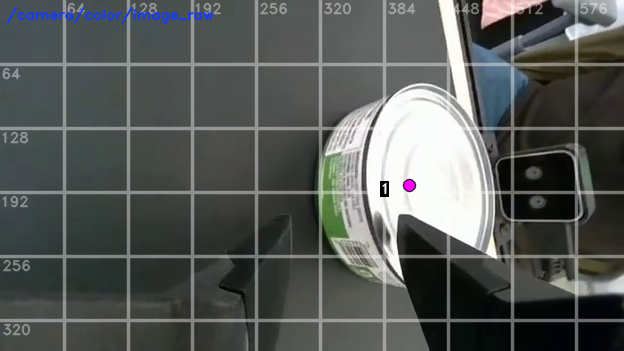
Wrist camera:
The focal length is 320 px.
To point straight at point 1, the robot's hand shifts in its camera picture up.
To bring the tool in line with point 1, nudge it right.
